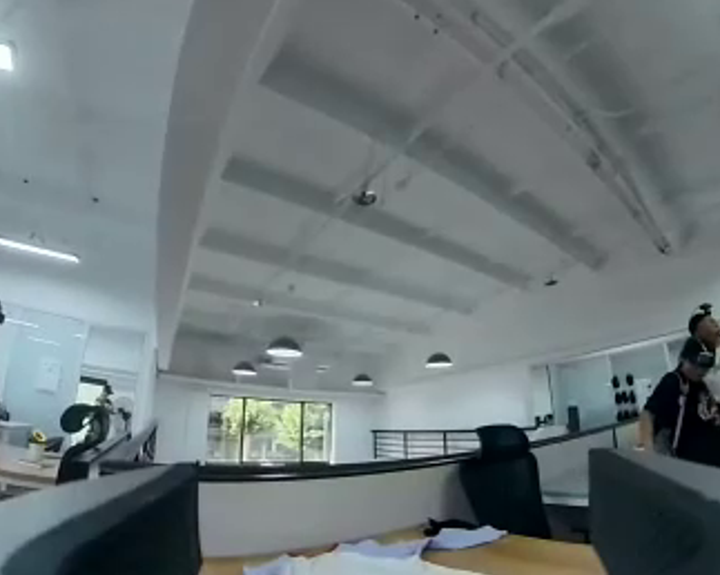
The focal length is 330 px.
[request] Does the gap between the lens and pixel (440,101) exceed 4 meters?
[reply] No.
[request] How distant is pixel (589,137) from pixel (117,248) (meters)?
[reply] 6.36 meters.
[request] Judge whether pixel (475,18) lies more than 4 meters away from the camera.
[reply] No.
